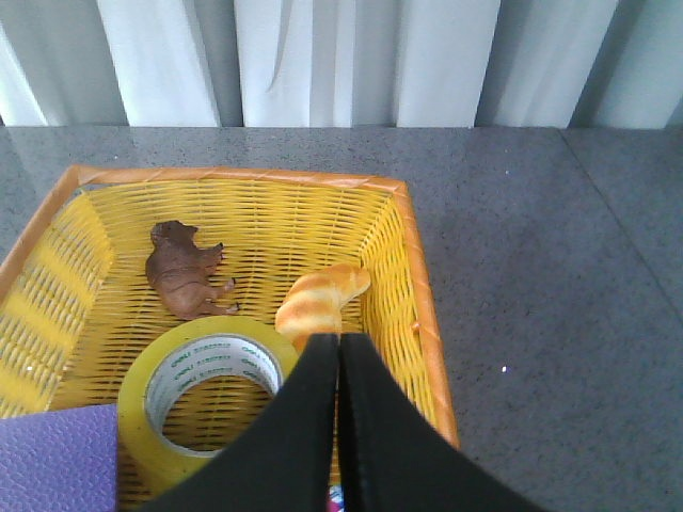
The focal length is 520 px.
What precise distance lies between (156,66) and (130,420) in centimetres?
38.9

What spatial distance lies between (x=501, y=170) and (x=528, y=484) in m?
0.350

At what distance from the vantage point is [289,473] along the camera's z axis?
63 millimetres

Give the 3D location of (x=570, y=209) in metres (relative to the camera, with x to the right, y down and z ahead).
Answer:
(0.244, -0.036, 0.554)

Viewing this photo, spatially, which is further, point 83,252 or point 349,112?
point 349,112

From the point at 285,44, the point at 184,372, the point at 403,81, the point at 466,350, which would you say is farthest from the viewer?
the point at 403,81

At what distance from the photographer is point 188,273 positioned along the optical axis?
16.13 inches

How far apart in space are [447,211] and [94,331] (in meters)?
0.341

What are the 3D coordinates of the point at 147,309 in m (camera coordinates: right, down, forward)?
(-0.150, 0.052, 0.416)

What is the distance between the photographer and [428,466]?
0.066 meters

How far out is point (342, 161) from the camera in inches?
23.04

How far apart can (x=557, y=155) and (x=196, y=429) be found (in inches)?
19.68

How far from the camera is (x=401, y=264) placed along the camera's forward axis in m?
0.408

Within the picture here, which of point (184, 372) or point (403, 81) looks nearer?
point (184, 372)

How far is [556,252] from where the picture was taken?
508 mm

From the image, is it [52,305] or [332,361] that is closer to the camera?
[332,361]

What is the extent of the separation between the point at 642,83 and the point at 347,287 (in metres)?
0.475

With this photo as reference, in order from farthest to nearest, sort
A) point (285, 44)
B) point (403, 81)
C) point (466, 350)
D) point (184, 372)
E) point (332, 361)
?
point (403, 81) → point (285, 44) → point (466, 350) → point (184, 372) → point (332, 361)

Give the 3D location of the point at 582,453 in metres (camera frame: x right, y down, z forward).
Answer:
(0.169, 0.145, 0.367)

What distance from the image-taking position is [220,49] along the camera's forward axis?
563mm

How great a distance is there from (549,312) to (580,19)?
317 mm

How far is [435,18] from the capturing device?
1.776 ft

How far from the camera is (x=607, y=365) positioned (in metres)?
0.420
